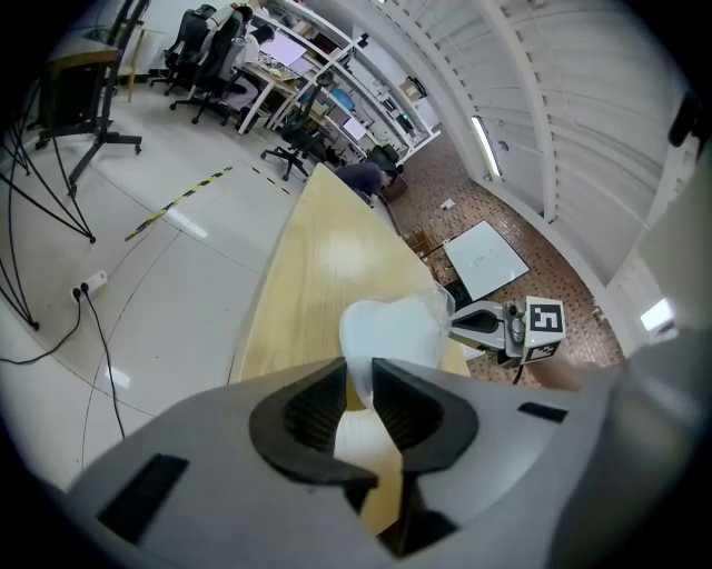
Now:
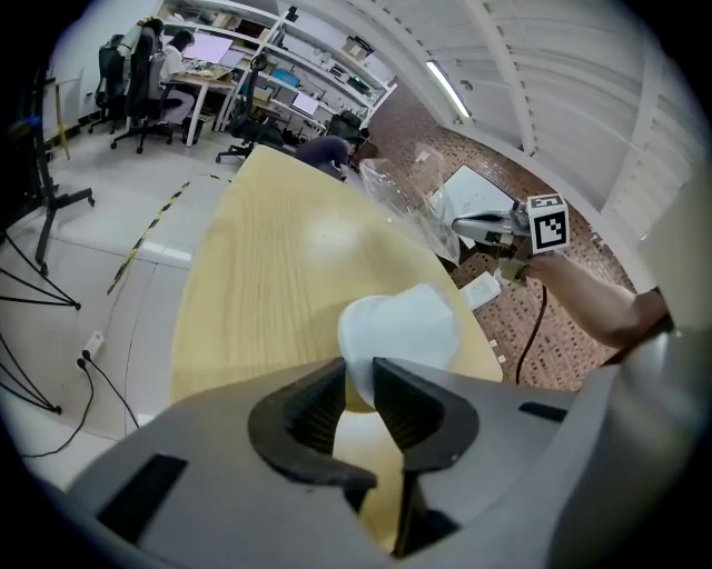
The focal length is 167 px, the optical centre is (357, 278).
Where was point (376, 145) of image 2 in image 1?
[407, 183]
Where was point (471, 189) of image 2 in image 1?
[486, 244]
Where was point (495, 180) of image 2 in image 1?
[511, 240]
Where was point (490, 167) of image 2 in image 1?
[508, 227]
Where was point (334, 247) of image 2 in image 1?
[370, 270]
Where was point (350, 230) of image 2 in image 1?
[382, 260]
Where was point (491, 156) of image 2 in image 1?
[511, 216]
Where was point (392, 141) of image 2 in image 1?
[422, 183]
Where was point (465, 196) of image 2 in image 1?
[479, 249]
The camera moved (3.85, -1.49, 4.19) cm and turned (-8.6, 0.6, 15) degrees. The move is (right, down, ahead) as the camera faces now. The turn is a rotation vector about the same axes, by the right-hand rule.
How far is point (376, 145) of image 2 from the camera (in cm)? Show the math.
Match in image 1: (407, 183)
Lens distortion: too large to triangulate
Depth ≈ 467.0 cm
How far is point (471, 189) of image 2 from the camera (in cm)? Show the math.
Match in image 1: (486, 244)
Lens distortion: too large to triangulate
Depth ≈ 196.0 cm
